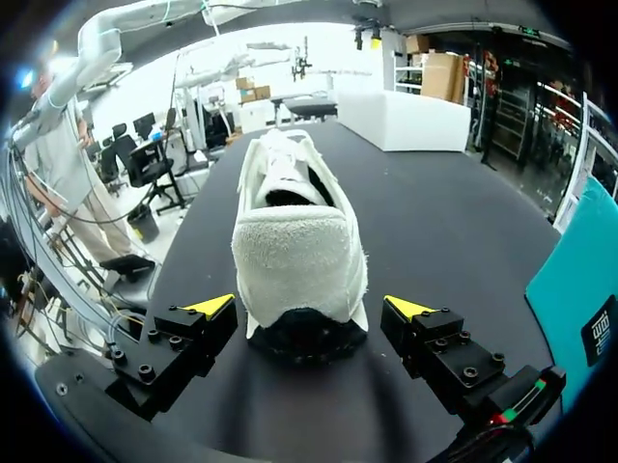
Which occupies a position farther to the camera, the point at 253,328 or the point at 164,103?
the point at 164,103

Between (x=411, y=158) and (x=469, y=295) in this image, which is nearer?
(x=469, y=295)

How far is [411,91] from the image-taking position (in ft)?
11.284

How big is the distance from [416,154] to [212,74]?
1738 millimetres

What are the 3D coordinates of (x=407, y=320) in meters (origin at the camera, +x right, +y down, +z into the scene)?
(0.043, 0.041, 0.077)

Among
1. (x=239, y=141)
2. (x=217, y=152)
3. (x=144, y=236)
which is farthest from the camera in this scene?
(x=217, y=152)

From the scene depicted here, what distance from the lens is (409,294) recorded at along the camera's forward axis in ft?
0.527

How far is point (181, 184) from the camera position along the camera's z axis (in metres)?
1.665

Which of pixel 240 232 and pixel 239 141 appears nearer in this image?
pixel 240 232

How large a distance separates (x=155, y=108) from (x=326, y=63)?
3443mm

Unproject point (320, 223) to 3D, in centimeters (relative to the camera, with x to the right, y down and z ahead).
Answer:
(0.3, -0.2, 7.5)

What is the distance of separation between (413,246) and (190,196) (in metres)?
2.070

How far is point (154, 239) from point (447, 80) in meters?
4.247

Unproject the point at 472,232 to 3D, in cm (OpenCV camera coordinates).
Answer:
(21.6, 0.7, 21.0)

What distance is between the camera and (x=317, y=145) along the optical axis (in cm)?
49.0

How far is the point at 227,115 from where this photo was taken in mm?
3515

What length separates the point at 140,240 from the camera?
55.22 inches

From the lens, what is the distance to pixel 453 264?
0.583 ft

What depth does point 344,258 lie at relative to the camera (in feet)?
0.285

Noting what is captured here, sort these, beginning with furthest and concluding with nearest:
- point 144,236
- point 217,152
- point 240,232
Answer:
point 217,152, point 144,236, point 240,232

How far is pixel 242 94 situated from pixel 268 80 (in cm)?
56.7

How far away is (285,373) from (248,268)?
9.3 centimetres

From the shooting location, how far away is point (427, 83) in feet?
7.971
